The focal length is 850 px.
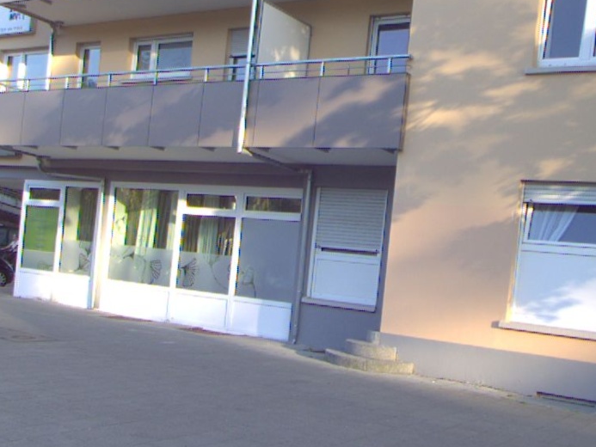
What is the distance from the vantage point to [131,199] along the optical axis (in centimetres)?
1804

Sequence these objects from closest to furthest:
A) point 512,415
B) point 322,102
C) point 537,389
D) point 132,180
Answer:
point 512,415 < point 537,389 < point 322,102 < point 132,180

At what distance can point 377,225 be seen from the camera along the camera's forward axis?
45.3 feet

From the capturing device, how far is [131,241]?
17.8m

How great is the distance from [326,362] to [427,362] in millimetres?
1420

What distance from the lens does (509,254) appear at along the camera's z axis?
11.0 m

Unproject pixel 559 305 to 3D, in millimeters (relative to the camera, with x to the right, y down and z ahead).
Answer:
(3323, 1002, 10659)

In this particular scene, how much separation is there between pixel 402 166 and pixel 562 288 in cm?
277

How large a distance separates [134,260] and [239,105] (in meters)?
5.16

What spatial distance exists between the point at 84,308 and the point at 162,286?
7.53ft

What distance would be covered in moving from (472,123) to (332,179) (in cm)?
342

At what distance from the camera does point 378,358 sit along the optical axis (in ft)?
38.0

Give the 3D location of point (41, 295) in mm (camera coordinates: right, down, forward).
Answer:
(-5613, 1524, 18709)

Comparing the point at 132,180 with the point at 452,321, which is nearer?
the point at 452,321

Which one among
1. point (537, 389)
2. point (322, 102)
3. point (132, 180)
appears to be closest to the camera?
point (537, 389)

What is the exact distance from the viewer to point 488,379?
429 inches

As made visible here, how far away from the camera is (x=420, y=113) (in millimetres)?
11908

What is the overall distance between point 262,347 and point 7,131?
23.8ft

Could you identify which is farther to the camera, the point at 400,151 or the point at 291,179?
the point at 291,179

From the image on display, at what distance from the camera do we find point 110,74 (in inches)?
606

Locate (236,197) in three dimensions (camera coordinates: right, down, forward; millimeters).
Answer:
(-1113, -451, 15733)

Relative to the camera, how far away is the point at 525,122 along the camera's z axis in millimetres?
11008

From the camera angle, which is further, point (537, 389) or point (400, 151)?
point (400, 151)
